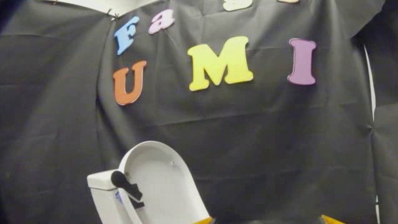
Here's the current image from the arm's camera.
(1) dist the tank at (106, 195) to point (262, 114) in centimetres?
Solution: 90.6
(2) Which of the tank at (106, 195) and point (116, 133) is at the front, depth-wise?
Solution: tank at (106, 195)
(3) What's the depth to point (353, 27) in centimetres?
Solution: 77.9
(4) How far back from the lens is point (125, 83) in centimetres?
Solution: 145.9
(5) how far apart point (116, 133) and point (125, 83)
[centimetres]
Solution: 42.0
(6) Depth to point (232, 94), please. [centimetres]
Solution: 114.2
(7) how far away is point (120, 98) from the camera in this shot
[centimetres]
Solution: 145.2
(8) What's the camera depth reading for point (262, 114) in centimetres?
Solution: 108.3
